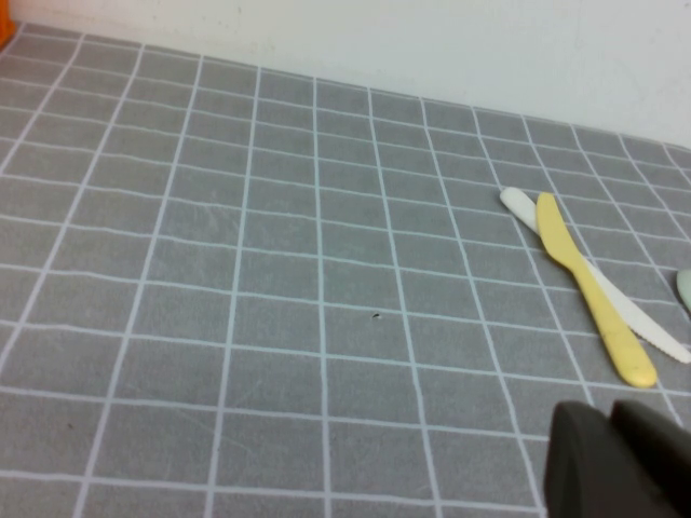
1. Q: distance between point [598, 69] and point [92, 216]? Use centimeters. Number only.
46.2
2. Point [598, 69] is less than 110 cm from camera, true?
Yes
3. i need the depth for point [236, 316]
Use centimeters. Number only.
35.9
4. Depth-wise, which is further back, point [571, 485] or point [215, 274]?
point [215, 274]
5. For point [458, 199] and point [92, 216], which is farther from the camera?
point [458, 199]
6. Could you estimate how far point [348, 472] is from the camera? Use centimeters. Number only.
30.3
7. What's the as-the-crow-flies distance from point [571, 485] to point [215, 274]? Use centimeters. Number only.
30.5
